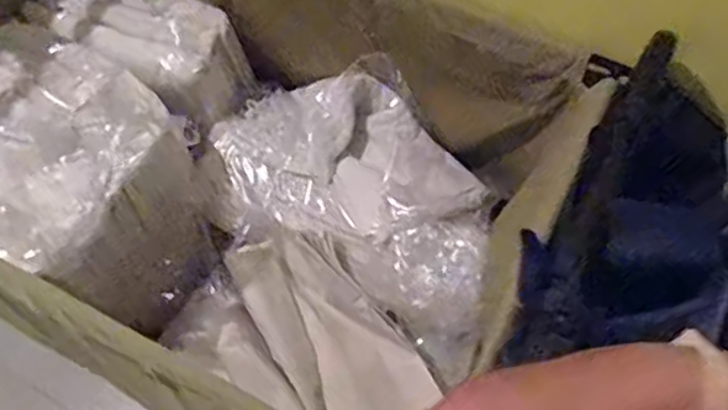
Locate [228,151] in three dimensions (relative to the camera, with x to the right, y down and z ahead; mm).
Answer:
(-224, -89, 1164)

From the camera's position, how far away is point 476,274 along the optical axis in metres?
1.043

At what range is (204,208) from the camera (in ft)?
3.801

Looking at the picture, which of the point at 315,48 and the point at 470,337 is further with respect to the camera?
the point at 315,48

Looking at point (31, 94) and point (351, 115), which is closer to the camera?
point (31, 94)

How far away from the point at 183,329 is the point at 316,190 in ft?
0.996

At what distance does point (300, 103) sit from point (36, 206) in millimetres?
452

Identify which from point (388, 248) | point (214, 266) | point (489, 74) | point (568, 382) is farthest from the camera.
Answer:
point (214, 266)

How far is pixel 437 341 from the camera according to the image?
1.057 metres

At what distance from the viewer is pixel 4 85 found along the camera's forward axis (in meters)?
1.047

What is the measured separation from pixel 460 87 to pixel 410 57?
89mm

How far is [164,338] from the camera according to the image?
1073 mm

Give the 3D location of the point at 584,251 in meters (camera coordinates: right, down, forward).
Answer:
(0.191, 0.040, 0.609)

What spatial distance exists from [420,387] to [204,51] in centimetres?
61.7

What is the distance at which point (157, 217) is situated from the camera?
1.080 m

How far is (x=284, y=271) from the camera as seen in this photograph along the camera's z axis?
113.6 centimetres

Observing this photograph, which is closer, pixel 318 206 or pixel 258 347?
pixel 258 347

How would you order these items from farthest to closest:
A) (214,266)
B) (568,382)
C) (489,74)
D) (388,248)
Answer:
1. (214,266)
2. (388,248)
3. (489,74)
4. (568,382)

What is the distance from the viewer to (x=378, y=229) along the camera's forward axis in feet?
3.526

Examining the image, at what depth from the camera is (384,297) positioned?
3.620 feet

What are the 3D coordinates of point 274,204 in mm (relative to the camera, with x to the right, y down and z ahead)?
(-146, -1, 1149)

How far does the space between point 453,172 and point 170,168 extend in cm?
46.8

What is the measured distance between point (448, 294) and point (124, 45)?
0.661 meters
